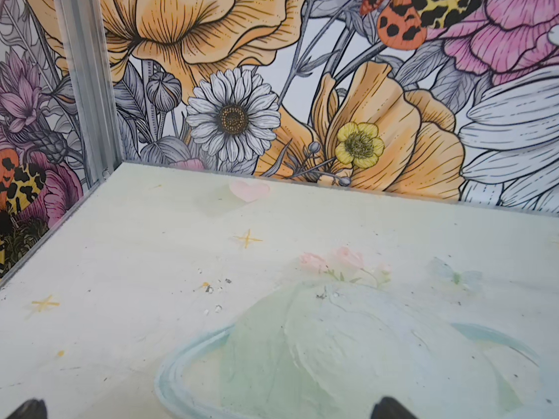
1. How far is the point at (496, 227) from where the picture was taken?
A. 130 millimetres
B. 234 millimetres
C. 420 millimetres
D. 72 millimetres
C. 420 millimetres
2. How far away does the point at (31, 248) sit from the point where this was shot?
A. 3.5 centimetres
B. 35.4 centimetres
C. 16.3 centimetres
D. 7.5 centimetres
B. 35.4 centimetres
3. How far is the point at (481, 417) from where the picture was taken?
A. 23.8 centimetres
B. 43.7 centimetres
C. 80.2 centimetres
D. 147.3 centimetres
A. 23.8 centimetres
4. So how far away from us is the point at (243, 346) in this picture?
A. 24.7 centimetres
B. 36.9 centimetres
A. 24.7 centimetres
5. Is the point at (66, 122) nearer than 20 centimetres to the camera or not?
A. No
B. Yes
A. No
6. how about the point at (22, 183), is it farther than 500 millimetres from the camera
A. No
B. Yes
A. No
